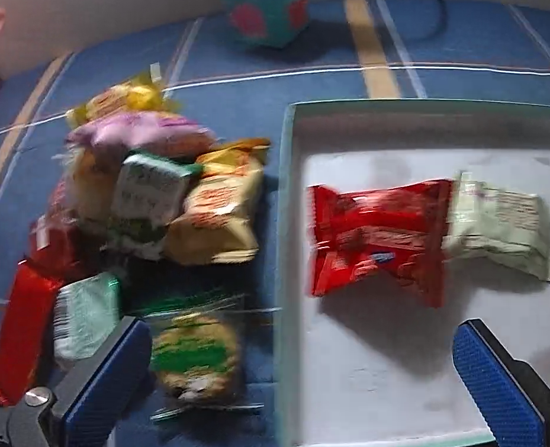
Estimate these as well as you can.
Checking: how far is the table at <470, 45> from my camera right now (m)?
Around 0.319 m.
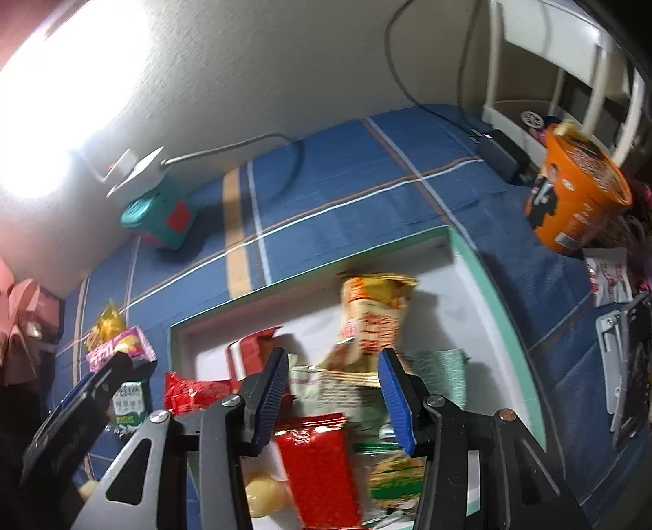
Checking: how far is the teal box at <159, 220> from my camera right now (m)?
Around 0.250 m.
